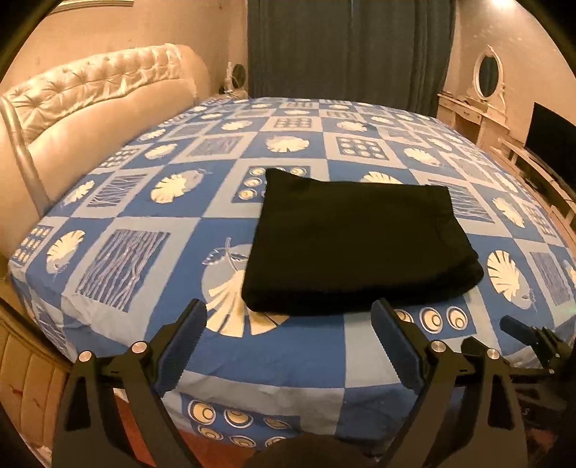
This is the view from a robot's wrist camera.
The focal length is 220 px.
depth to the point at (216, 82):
1.499 m.
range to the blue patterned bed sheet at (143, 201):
0.417 m.
